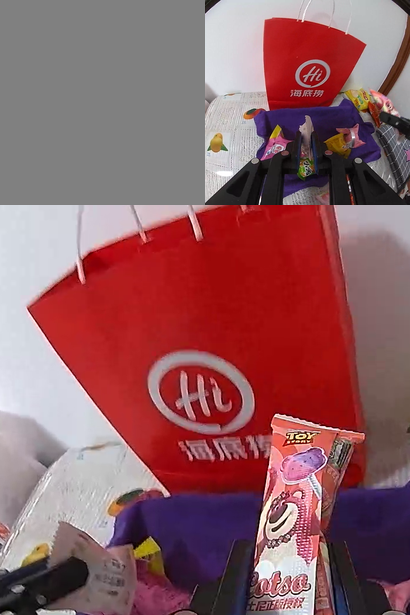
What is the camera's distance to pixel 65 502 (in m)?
0.49

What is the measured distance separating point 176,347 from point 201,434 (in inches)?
3.60

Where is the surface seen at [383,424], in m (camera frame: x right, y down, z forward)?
(0.205, 0.014, 0.380)

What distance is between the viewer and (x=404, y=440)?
34.9 centimetres

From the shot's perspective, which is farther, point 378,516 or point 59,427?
point 59,427

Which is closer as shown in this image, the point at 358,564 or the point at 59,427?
the point at 358,564

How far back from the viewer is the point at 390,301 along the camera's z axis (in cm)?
30.3

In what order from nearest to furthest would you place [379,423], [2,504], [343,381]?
[343,381]
[379,423]
[2,504]

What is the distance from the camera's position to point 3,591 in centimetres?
16.2

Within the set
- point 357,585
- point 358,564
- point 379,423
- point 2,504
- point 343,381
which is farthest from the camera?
point 2,504

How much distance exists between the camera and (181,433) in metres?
0.32

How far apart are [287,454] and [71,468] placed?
51.0 cm

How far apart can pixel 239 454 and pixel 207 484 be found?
0.07 m

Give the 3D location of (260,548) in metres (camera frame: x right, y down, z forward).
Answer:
(0.015, 0.040, 0.097)

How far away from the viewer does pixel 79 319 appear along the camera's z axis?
25.1cm

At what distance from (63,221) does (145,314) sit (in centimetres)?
23.0

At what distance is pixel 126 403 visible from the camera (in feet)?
1.01

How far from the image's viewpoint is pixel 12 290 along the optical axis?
1.410 feet

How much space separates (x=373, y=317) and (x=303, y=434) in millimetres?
262

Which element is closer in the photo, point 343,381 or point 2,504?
point 343,381

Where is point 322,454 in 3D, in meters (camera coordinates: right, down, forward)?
(0.036, 0.014, 0.107)

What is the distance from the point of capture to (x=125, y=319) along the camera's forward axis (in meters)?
0.24

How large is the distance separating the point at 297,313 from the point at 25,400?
1.701ft
